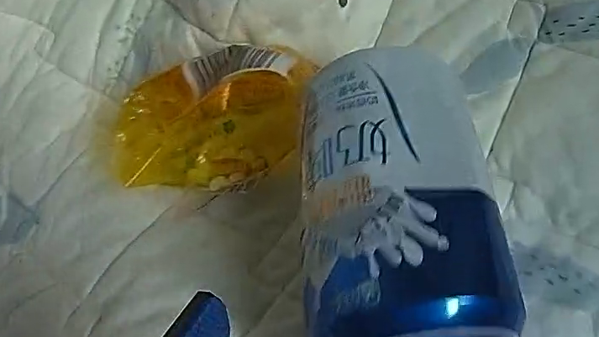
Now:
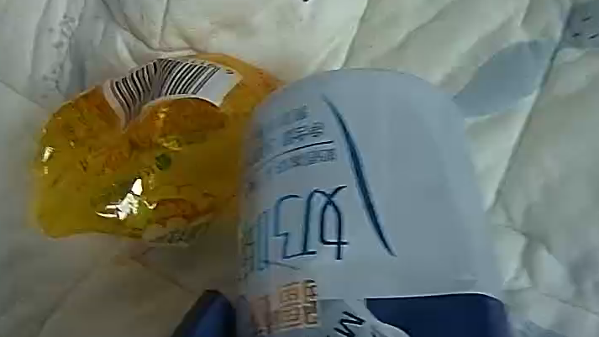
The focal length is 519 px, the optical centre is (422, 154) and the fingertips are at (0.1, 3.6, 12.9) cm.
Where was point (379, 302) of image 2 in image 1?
[413, 190]
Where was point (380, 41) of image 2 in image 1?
[399, 38]
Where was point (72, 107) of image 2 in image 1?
[152, 83]
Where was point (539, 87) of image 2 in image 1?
[521, 71]
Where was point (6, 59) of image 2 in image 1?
[68, 52]
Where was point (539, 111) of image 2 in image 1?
[521, 88]
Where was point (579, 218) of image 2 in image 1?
[553, 159]
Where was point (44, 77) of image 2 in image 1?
[107, 68]
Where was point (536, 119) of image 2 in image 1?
[519, 95]
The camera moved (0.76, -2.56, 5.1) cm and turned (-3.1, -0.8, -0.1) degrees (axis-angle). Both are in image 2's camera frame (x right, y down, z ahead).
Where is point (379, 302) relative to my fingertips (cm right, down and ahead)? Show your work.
In image 1: (413, 190)
Lens distortion: small
With the camera's turn undone = (413, 190) rotated by (3.1, 0.8, 0.1) degrees = (420, 162)
Parallax in y = 162 - 302 = -140 px
Pixels from centre = 162 - 154 = 8 px
Depth = (focal length * move down - pixels from centre * move ahead) / parallax = (519 * (-2.56) - 8 * 5.1) / (-140) = (-1328.64 - 40.8) / (-140) = -1369.44 / (-140) = 9.8 cm
Right of the camera = (x - centre x) * depth / focal length = (379 - 422) * 9.8 / 519 = -0.8 cm
Down from the camera = (y - centre y) * depth / focal length = (302 - 154) * 9.8 / 519 = 2.8 cm
From the fingertips = (right, down, depth) - fingertips = (-0.8, 2.8, 9.8) - (0.1, 3.6, 12.9) = (-0.9, -0.8, -3.1) cm
Between the fingers? maybe
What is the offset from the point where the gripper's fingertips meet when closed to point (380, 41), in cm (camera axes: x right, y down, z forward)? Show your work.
In image 1: (399, 38)
Lens distortion: small
With the camera's turn undone = (399, 38) rotated by (3.1, 0.8, 0.1) degrees = (406, 8)
Parallax in y = 8 - 41 = -33 px
Pixels from centre = 8 - 154 = -146 px
Depth = (focal length * move down - pixels from centre * move ahead) / parallax = (519 * (-2.56) - (-146) * 5.1) / (-33) = (-1328.64 - (-744.6)) / (-33) = -584.04 / (-33) = 17.7 cm
Right of the camera = (x - centre x) * depth / focal length = (380 - 422) * 17.7 / 519 = -1.4 cm
Down from the camera = (y - centre y) * depth / focal length = (41 - 154) * 17.7 / 519 = -3.9 cm
From the fingertips = (right, down, depth) - fingertips = (-1.4, -3.9, 17.7) - (0.1, 3.6, 12.9) = (-1.5, -7.5, 4.8) cm
Between the fingers? no
